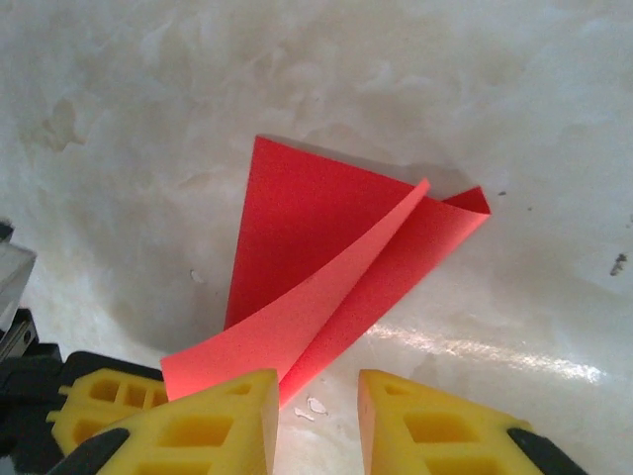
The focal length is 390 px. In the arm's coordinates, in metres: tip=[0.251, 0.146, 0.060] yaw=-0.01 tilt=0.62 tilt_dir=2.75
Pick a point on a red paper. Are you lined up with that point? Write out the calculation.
Red paper: at (326, 247)
Spot straight below the gripper: (400, 314)
Offset right in the image ≈ -0.029 m
Offset up in the image ≈ 0.021 m
Image right, in the arm's axes = (cos(yaw), sin(yaw)) = (cos(-0.01), sin(-0.01)) = (1.000, -0.010)
Image up, in the arm's axes = (-sin(yaw), cos(yaw)) = (0.010, 1.000)
Move = offset right * image right + offset up * image up = -0.029 * (1.000, -0.010) + 0.021 * (0.010, 1.000) = (-0.029, 0.021) m
Target = tip + move = (0.251, 0.146) + (-0.029, 0.021) = (0.222, 0.167) m
Distance to move = sqrt((-0.029)^2 + 0.021^2) = 0.036 m
Lined up (within 0.02 m)? 0.036 >= 0.02, so no
